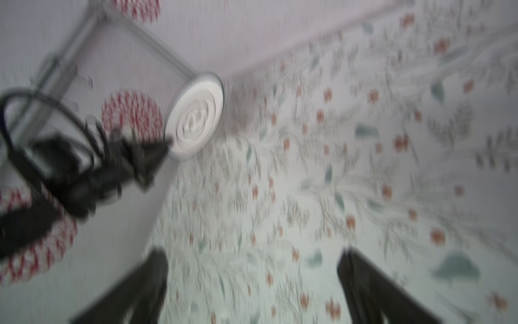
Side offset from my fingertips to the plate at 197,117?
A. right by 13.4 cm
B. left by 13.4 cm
B. left by 13.4 cm
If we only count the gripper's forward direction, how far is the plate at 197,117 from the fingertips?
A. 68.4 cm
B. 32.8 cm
B. 32.8 cm
